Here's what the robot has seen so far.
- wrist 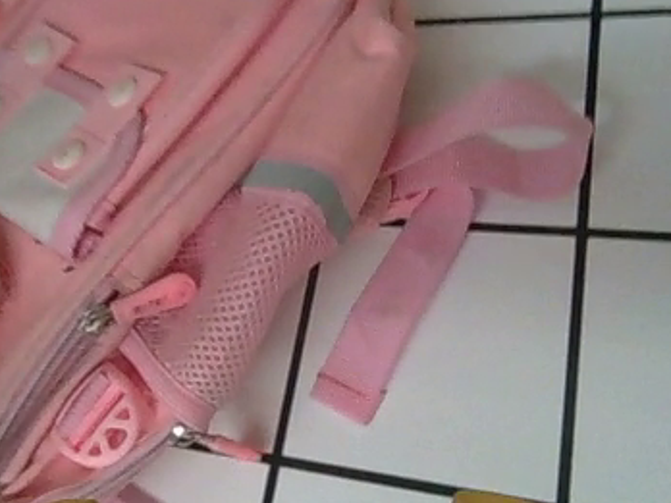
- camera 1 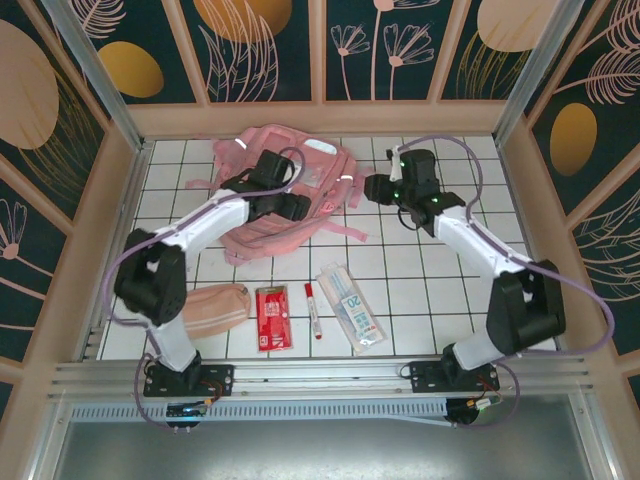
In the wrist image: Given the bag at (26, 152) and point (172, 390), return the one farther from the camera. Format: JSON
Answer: {"estimate": "bag at (26, 152)"}
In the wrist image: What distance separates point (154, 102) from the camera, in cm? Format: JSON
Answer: {"estimate_cm": 29.5}
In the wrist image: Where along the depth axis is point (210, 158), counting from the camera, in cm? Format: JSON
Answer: {"estimate_cm": 27.8}
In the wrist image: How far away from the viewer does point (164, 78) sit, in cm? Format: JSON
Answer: {"estimate_cm": 29.9}
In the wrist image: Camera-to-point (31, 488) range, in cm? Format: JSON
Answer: {"estimate_cm": 26.0}
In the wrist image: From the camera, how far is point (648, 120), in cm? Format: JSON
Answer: {"estimate_cm": 30.4}
